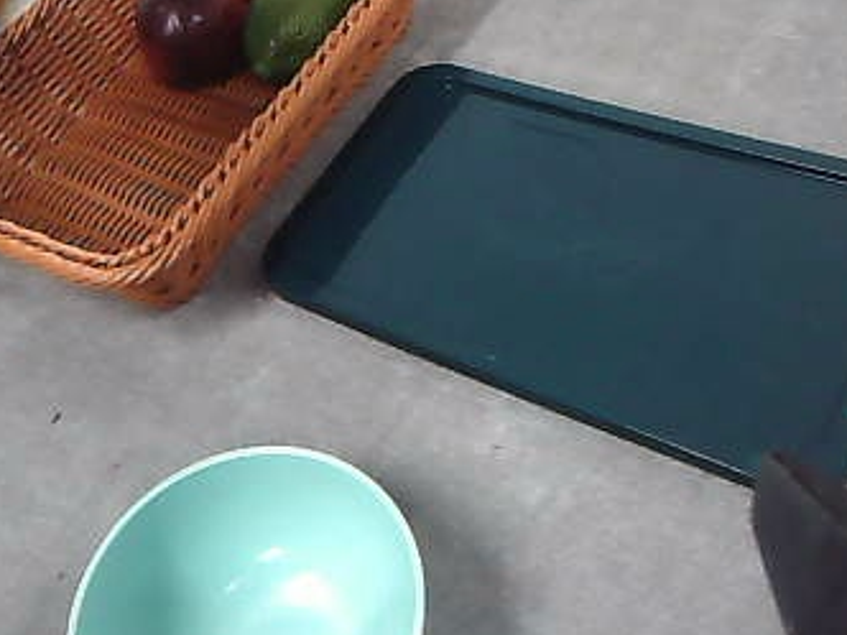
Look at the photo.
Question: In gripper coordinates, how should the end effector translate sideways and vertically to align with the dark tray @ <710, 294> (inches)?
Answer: Right 6.2 inches, down 5.2 inches

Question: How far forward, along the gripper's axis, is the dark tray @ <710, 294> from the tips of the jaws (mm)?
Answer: 329 millimeters

